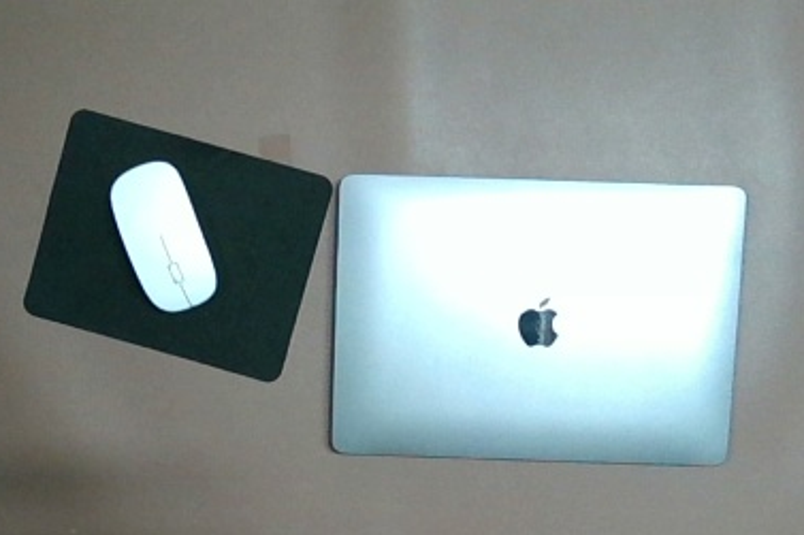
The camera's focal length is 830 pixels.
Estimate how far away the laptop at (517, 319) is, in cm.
62.6
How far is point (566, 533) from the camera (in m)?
0.641
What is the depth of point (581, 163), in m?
0.619
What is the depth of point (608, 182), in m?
0.619
